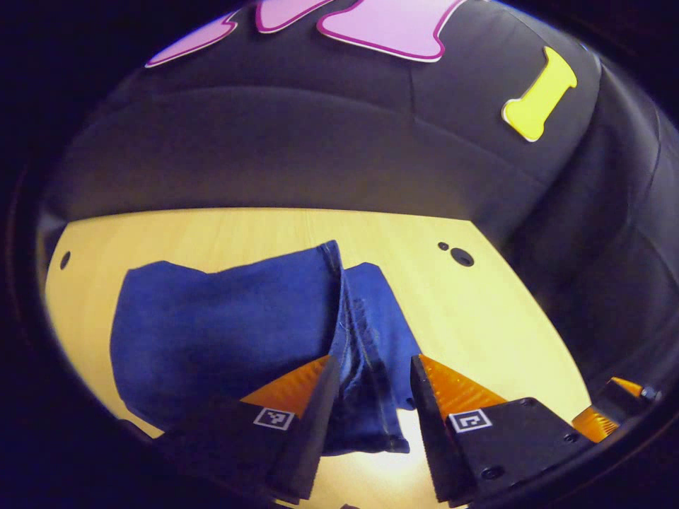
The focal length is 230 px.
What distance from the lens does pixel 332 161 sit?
0.294 meters

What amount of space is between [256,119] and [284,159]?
8.0cm

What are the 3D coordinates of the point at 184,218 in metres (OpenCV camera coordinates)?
(-0.255, -0.066, 0.302)

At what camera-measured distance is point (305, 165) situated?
295mm

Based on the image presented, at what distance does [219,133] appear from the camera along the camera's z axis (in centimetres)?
21.7

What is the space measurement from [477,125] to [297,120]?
0.849ft

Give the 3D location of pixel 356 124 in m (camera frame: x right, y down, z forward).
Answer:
(0.014, -0.186, 0.241)

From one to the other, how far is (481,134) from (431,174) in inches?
4.67

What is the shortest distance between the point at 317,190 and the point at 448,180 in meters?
0.229

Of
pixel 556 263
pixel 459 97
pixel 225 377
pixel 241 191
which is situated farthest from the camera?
pixel 556 263

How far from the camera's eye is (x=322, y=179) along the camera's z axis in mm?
323

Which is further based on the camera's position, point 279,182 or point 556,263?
point 556,263

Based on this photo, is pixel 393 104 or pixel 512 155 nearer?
pixel 393 104

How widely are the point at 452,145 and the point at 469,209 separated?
209mm

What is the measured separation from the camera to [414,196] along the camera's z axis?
380mm

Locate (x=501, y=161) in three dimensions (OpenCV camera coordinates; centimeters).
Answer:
(29.2, -20.4, 31.0)

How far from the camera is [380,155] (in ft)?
0.963

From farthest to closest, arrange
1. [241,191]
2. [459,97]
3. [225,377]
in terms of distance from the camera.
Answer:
[241,191] → [459,97] → [225,377]

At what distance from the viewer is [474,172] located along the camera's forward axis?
0.334 m

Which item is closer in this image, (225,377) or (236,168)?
(225,377)

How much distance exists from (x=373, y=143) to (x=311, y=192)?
13.0 centimetres

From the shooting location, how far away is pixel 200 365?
0.132m

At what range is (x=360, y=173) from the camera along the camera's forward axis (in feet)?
1.056
